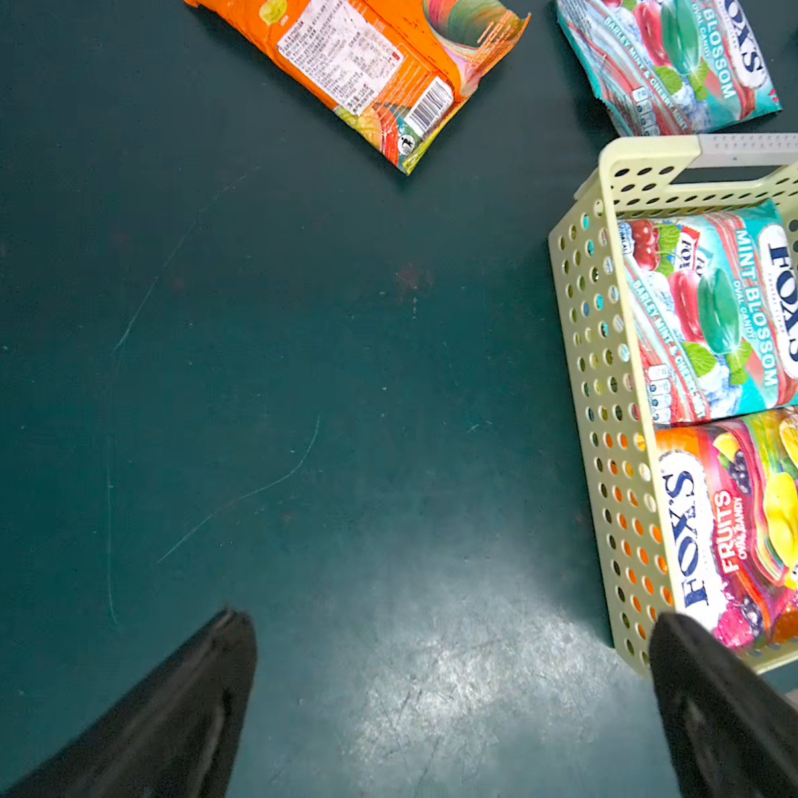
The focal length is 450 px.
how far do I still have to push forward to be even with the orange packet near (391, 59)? 0.264 metres
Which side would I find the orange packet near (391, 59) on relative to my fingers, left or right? left
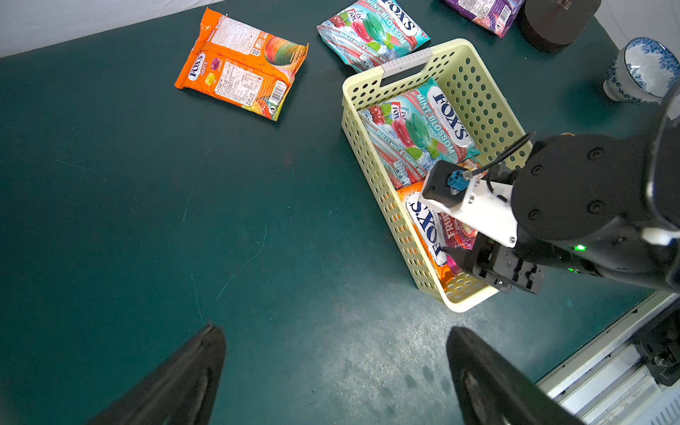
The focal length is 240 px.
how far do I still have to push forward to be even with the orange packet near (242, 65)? 0.346 metres
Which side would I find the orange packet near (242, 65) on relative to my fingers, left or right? left
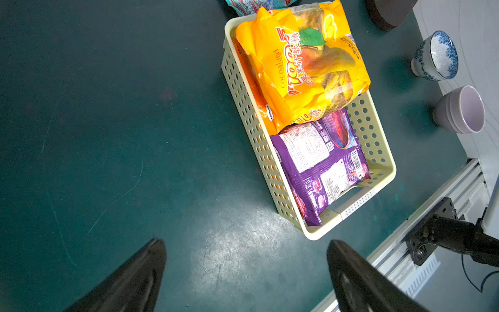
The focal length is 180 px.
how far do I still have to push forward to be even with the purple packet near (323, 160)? 0.161 metres
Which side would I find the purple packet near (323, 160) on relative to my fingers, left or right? right
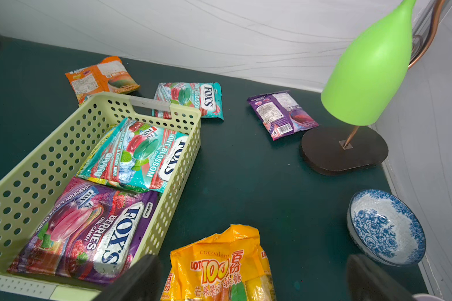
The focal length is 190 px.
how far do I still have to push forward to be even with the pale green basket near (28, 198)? 0.161 metres
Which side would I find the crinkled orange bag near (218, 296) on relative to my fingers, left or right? left
